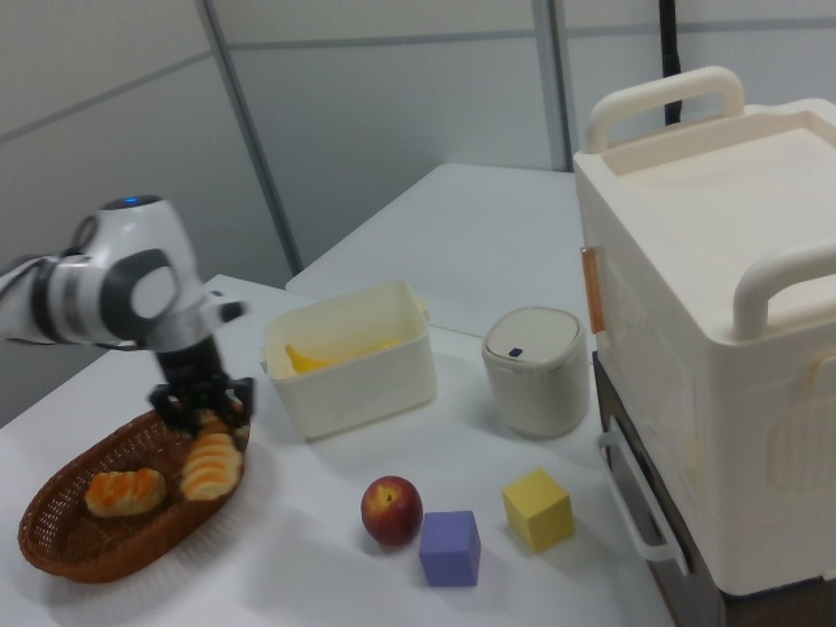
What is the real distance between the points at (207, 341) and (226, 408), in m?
0.10
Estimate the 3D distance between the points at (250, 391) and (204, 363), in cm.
7.1
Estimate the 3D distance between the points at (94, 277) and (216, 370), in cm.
21.9
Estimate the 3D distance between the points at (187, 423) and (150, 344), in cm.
14.2
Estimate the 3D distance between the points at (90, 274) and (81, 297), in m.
0.03
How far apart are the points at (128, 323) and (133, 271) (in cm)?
5.5
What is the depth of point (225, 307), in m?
0.97
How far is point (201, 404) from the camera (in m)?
1.02
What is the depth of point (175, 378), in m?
0.97
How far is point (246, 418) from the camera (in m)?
1.02
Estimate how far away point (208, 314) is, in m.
0.95
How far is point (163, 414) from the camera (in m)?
1.03
